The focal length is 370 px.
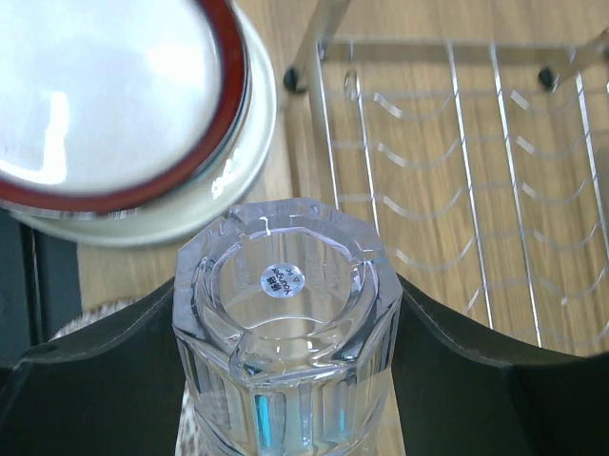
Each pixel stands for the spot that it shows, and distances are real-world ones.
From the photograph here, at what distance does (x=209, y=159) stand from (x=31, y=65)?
0.119 m

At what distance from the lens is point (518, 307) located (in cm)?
33.8

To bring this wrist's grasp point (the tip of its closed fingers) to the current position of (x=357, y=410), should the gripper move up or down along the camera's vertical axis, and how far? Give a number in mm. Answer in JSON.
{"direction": "down", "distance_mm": 30}

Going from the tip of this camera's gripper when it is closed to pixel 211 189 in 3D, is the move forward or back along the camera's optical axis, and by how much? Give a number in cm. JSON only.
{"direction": "forward", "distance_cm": 11.1}

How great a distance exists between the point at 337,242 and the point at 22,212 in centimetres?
19.8

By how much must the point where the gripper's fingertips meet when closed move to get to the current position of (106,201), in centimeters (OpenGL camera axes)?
(-11.4, 3.6, -7.3)

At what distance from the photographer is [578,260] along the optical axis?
1.180ft

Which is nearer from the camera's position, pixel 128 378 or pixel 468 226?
pixel 128 378

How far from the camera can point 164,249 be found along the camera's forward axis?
27.2 centimetres

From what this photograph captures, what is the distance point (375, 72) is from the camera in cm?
32.9

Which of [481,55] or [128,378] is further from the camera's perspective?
[481,55]

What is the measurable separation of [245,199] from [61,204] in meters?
0.122

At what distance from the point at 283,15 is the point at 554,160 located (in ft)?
0.962

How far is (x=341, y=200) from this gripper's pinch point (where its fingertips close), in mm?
169

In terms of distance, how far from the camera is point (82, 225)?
0.777ft

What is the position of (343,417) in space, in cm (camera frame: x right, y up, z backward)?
(1.0, -5.1, -10.1)

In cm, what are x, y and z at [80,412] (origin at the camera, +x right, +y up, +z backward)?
(-4.2, -3.4, -6.8)

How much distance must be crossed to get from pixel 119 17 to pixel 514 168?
0.349 m

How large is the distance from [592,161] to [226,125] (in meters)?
0.369

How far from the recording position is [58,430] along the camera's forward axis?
0.064 meters

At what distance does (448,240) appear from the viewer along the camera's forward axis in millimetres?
329

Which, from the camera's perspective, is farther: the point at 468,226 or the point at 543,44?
the point at 543,44

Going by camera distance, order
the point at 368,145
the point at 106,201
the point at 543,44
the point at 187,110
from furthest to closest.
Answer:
the point at 543,44
the point at 368,145
the point at 187,110
the point at 106,201

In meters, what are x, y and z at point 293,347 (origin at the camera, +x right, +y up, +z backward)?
(-0.003, -0.029, -0.091)

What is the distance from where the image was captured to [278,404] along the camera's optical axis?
0.091m

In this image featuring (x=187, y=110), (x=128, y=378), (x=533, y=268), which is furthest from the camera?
(x=533, y=268)

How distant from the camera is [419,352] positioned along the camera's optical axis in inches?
3.90
